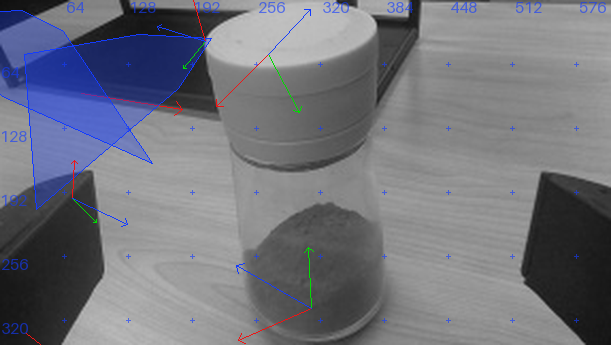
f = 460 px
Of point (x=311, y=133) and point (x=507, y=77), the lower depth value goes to point (x=311, y=133).
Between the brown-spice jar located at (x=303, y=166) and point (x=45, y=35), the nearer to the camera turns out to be the brown-spice jar located at (x=303, y=166).
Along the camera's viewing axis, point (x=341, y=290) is 22 centimetres out.
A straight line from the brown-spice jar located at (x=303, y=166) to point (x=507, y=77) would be 34 centimetres long.
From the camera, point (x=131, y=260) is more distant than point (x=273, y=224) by 10 centimetres.
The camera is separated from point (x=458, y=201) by 31 centimetres.
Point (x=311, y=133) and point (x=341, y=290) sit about 9 centimetres from each other.
